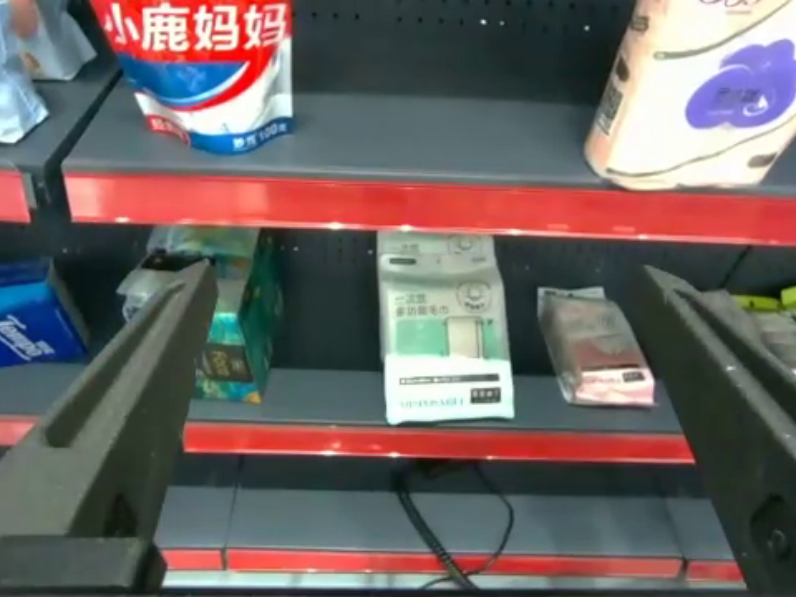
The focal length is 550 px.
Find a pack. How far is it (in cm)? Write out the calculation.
Pixel: (201, 48)
Edges: (126, 77), (291, 77)
Size in pixels = 291 - 126 = 165 px
Real size: about 12.7 cm
Depth = focal length * real size / size in pixels = 550 * 12.7 / 165 = 42.3 cm
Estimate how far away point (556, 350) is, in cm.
78.8
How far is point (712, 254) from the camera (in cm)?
84.2
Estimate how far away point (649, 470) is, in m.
1.073
